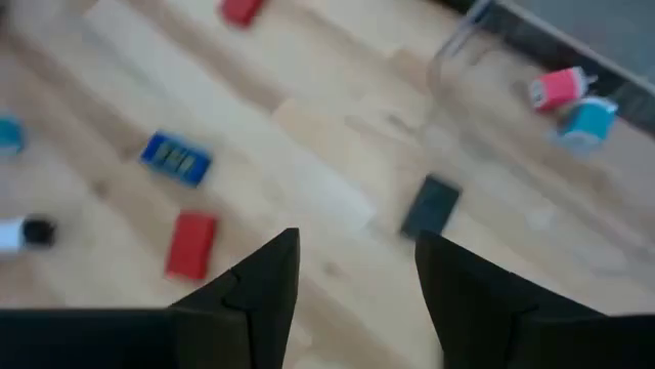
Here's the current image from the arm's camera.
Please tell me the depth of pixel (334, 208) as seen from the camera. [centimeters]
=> 32.6
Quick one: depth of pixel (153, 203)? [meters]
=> 0.338
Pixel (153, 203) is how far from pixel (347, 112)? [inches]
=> 8.7
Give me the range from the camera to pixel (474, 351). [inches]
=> 2.8
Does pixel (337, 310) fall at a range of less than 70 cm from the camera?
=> yes
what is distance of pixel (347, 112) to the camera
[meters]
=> 0.348
